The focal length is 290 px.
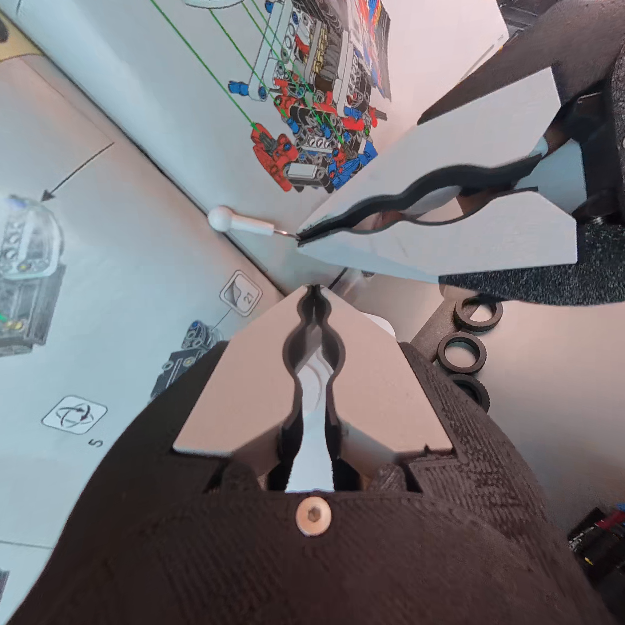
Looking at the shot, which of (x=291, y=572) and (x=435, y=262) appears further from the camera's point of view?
(x=435, y=262)

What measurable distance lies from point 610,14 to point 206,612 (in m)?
0.167

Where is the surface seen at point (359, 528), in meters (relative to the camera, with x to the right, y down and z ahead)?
(0.008, 0.036, 0.048)

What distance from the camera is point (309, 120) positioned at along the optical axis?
0.414 feet

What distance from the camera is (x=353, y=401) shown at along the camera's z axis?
0.076 meters

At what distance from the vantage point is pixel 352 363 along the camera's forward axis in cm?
8.8

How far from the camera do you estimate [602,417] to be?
0.234 meters

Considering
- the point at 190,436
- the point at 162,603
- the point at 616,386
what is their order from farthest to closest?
the point at 616,386 → the point at 190,436 → the point at 162,603

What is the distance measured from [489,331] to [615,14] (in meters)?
0.250

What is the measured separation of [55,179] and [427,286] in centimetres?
32.4

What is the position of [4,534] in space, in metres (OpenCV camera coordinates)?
(-0.124, 0.090, 0.119)

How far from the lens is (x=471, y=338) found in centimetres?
28.0

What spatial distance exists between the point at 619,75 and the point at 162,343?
0.170 meters

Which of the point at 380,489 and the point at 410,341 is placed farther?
the point at 410,341

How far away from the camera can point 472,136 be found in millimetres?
99

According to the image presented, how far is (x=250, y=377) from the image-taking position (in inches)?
3.25

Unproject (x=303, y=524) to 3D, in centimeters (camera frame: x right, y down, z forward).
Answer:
(-0.1, 3.6, 5.0)

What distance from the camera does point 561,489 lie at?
0.224m

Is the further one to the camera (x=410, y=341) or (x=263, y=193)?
(x=410, y=341)

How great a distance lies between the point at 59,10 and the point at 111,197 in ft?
0.158

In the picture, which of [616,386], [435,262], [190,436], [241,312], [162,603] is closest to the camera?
[162,603]

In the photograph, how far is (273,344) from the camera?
0.095 m

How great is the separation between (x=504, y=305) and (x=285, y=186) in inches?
10.77
